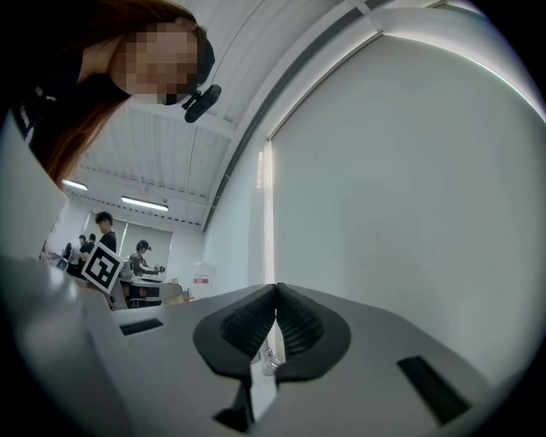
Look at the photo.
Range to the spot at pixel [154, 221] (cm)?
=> Roughly 377.3cm from the viewpoint.
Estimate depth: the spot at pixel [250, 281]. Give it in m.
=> The camera is 0.706m from the spot at pixel [250, 281].
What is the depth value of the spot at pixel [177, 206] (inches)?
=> Maybe 132.6in.
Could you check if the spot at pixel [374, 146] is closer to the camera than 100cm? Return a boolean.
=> True
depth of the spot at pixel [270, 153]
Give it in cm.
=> The camera is 131.2cm from the spot at pixel [270, 153].
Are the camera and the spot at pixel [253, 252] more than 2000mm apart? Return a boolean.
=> False
